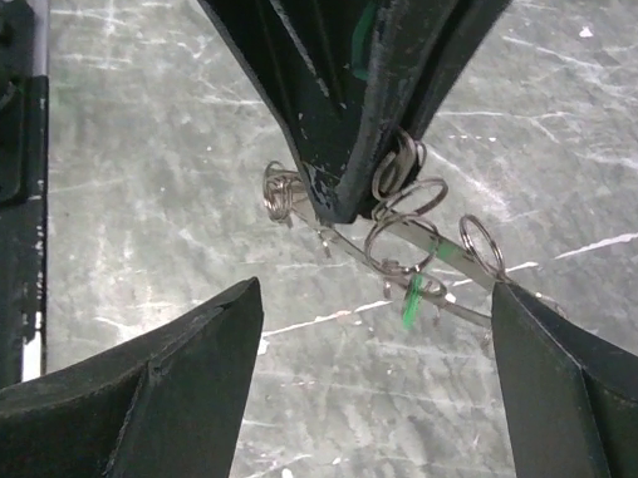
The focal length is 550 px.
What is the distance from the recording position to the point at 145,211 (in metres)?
0.404

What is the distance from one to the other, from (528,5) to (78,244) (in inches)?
15.66

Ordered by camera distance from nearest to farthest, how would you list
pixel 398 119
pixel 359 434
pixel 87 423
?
1. pixel 87 423
2. pixel 398 119
3. pixel 359 434

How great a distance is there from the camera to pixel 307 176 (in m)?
0.149

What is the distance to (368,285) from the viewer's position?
0.357 meters

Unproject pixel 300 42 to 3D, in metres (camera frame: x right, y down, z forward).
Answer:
(-0.004, -0.042, 0.117)

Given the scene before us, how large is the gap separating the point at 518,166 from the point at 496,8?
293mm

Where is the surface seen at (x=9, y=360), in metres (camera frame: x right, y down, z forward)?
(-0.190, 0.076, 0.370)

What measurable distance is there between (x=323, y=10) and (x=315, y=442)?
26.5cm

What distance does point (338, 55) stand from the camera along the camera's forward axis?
0.386ft

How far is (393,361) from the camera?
0.334 metres

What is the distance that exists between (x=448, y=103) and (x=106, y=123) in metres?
0.264

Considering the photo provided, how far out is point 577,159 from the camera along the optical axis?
37.2cm

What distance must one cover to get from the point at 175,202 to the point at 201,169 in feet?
0.100

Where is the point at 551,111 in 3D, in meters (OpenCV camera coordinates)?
(0.177, -0.098, 0.392)

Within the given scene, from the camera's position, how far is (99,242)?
0.398 meters

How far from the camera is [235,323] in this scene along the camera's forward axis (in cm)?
13.0

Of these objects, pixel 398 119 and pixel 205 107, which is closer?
pixel 398 119

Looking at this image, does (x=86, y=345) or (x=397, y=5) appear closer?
(x=397, y=5)

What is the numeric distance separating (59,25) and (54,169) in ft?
0.488

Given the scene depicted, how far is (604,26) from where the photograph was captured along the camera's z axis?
42.0cm

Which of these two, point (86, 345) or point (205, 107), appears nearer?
point (86, 345)

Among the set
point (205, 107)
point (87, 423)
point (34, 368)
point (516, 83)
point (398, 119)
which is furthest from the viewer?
point (205, 107)
